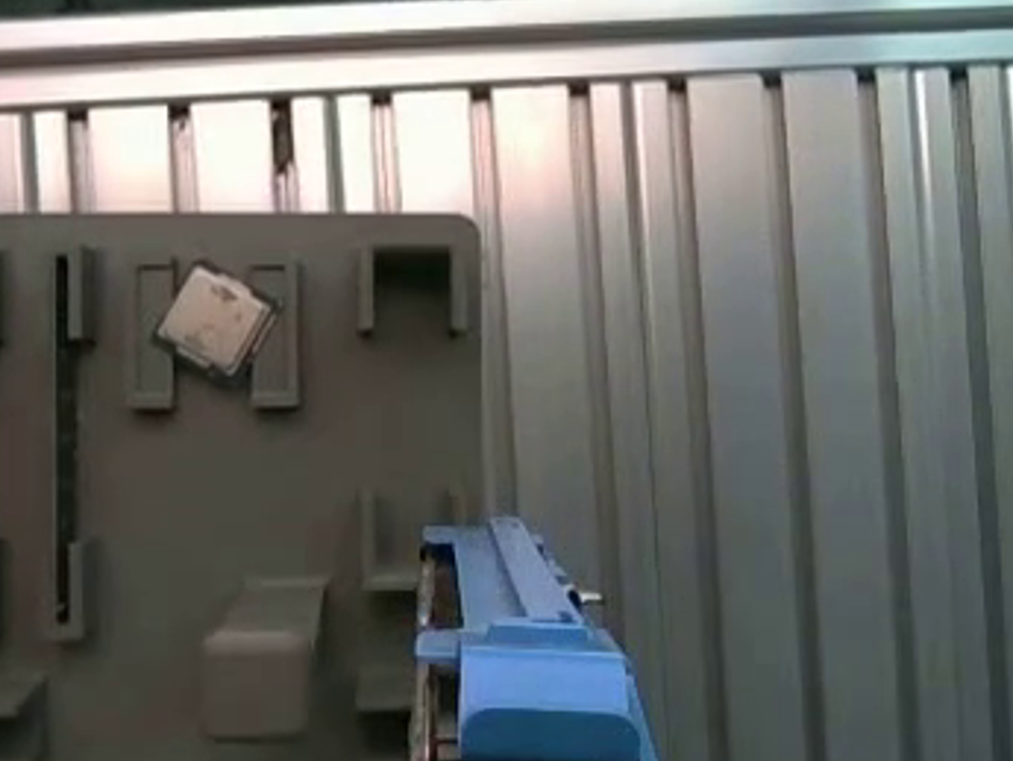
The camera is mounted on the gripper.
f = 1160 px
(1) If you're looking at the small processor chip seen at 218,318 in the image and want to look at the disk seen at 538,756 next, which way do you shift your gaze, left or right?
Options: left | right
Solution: right
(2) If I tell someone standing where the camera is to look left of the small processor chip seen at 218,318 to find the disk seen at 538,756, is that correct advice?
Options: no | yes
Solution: no
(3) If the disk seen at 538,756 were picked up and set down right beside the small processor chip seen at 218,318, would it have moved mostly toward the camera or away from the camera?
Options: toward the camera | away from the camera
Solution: away from the camera
